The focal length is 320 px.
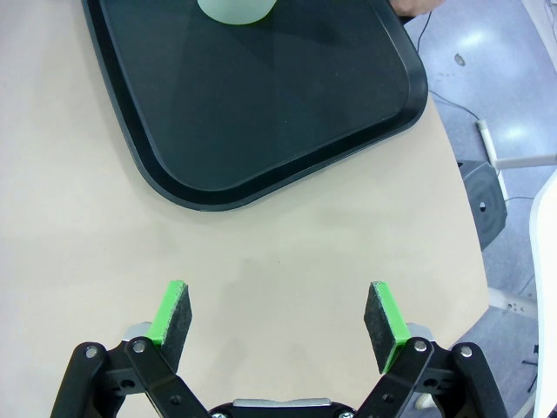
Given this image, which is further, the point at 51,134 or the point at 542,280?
the point at 542,280

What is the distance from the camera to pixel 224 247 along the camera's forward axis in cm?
23.4

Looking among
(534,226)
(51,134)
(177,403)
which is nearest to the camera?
(177,403)

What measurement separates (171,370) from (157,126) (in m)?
0.18

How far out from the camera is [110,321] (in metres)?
0.21

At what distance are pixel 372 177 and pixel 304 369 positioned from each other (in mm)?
180

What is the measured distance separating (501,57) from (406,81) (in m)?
2.03

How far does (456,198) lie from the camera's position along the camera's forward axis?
29.9cm

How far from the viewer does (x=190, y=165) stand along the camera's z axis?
0.22m

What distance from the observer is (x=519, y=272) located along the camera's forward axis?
1.49 meters

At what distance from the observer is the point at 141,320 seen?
0.708 ft

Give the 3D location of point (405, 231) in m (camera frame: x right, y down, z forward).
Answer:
(0.117, 0.014, 0.280)

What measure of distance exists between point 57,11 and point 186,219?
0.23 metres

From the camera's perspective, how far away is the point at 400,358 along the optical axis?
85mm

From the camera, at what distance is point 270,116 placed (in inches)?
9.30

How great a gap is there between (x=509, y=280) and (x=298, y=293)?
6.000 feet

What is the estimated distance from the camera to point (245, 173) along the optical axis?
232 millimetres

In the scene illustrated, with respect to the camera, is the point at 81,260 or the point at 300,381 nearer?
the point at 81,260

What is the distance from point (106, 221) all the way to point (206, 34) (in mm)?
166

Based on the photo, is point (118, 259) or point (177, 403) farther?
point (118, 259)

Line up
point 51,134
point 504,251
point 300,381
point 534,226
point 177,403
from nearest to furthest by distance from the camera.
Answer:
1. point 177,403
2. point 51,134
3. point 300,381
4. point 534,226
5. point 504,251

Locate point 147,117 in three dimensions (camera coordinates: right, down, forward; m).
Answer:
(-0.098, -0.073, 0.211)

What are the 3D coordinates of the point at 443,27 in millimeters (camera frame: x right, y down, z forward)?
(909, -1051, 1357)
